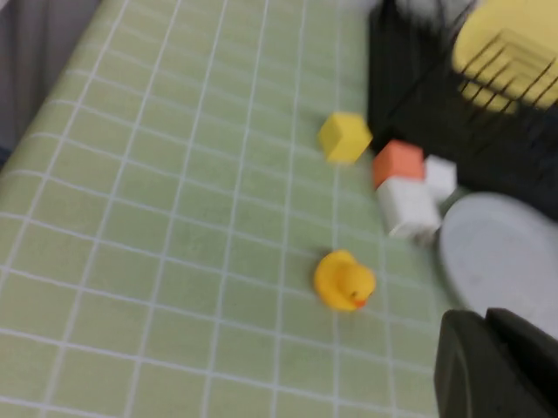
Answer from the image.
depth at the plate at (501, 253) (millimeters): 548
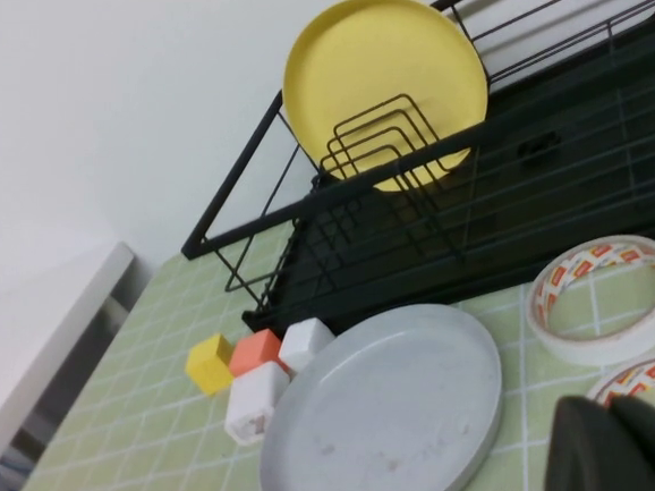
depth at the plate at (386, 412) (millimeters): 471
